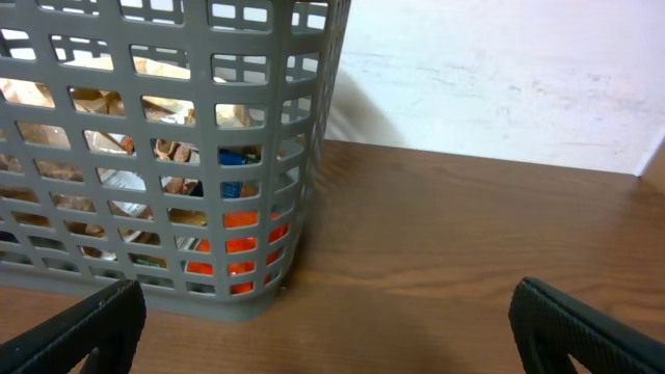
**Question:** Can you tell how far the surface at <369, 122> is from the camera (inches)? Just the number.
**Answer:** 23.8

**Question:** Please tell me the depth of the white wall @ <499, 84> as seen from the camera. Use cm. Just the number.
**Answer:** 55.5

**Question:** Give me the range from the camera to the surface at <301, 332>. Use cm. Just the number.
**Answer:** 27.6

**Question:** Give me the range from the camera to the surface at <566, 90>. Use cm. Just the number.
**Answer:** 55.3

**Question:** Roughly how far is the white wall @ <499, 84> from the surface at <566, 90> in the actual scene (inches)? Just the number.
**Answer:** 4.4

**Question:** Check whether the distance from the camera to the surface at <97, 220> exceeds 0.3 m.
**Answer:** no

